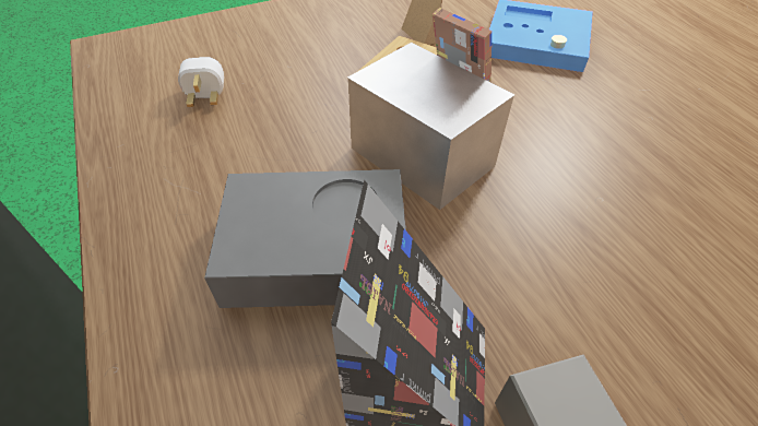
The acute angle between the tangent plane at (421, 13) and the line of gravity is 23°.
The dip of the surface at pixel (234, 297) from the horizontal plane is 90°.
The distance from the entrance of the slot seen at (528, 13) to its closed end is 0.5 cm.
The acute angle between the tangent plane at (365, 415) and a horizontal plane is 90°.
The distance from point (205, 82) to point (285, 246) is 23.9 cm.
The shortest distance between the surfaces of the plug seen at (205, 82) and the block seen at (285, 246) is 13.6 cm.
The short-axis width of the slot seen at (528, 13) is 2.4 cm.
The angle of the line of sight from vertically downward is 42°.
